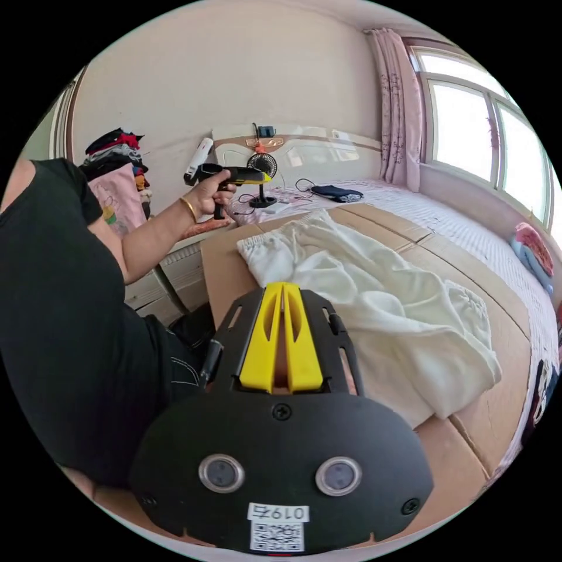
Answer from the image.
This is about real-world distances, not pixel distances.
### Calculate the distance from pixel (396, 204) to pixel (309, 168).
0.849 m

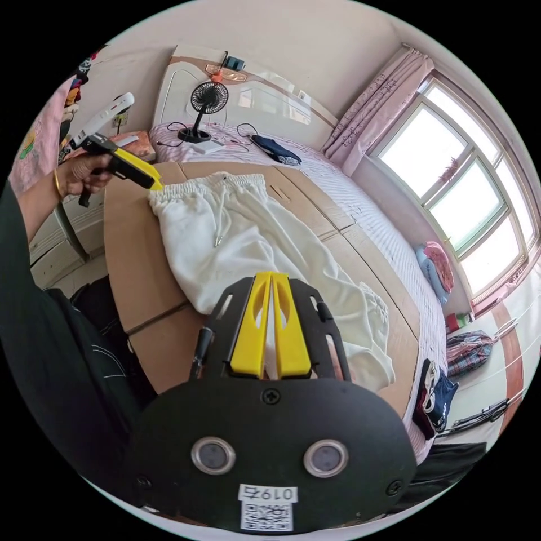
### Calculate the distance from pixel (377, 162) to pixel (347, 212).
1.826 m

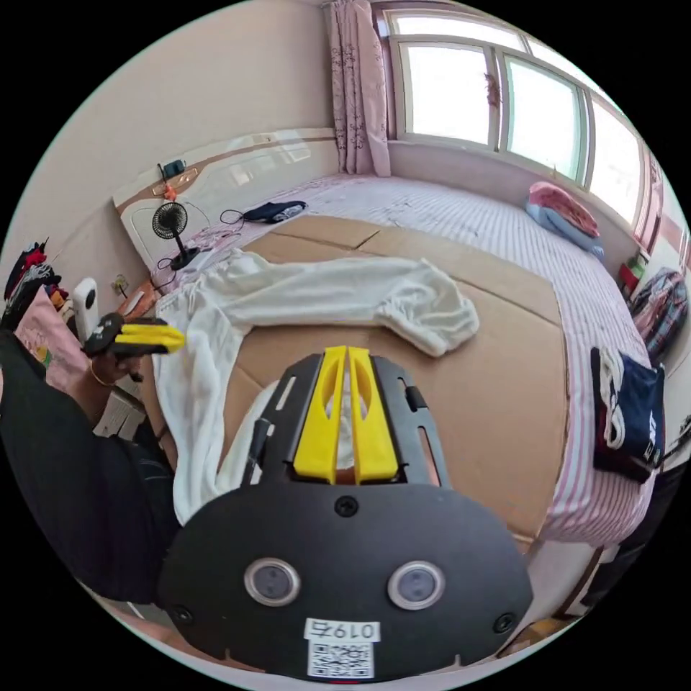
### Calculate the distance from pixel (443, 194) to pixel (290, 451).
1.873 m

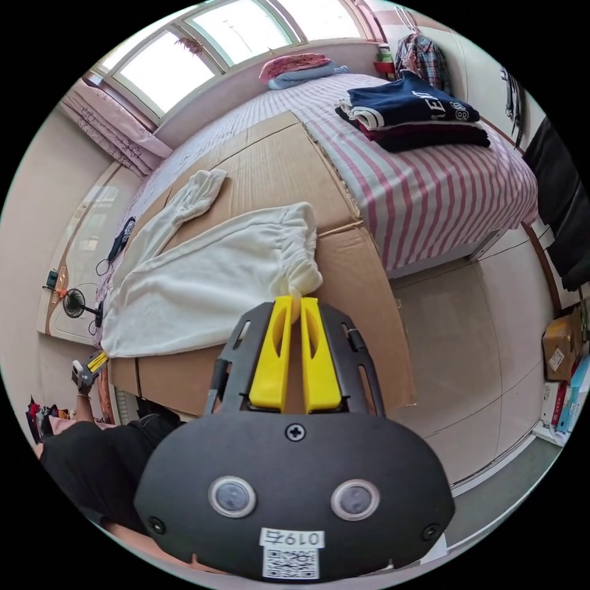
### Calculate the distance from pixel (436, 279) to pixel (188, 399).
1.105 m

